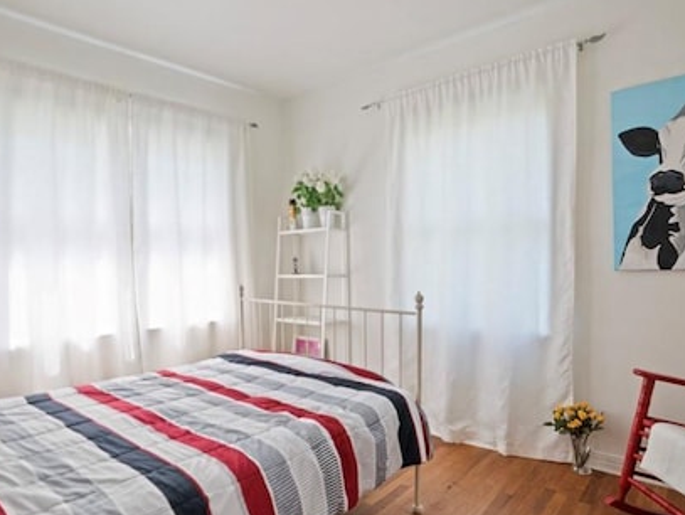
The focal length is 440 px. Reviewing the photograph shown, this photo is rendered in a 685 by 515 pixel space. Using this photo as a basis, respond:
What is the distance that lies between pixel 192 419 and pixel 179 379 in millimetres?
583

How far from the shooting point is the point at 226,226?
11.2ft

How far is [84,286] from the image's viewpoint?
2606 mm

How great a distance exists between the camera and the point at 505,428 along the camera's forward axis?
8.89 ft

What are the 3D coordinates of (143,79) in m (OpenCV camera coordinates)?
(-1.41, -1.24, 2.99)

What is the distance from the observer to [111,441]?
4.57 ft

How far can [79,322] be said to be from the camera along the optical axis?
2567 mm

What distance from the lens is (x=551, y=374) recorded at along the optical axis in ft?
8.60

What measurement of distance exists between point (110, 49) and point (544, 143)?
2.80 m

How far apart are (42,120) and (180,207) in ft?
3.24

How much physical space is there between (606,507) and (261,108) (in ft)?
11.6

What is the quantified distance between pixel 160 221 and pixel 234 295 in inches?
32.7

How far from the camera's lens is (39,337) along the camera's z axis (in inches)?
94.0

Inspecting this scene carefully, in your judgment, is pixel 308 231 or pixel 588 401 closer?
pixel 588 401

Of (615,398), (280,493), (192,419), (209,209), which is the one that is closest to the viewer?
(280,493)

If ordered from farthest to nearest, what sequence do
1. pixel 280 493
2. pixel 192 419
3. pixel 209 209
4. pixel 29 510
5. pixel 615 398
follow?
1. pixel 209 209
2. pixel 615 398
3. pixel 192 419
4. pixel 280 493
5. pixel 29 510

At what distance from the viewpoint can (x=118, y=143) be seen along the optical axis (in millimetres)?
2784

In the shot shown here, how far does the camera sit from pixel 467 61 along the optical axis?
2.97m

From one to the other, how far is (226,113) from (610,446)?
11.1 feet

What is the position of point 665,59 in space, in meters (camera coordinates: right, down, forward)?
(1.60, -0.99, 2.39)

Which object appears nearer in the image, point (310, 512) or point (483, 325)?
point (310, 512)

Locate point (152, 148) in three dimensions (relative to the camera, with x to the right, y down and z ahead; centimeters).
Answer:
(-134, -76, 298)

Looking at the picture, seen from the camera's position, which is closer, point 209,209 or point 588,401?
point 588,401
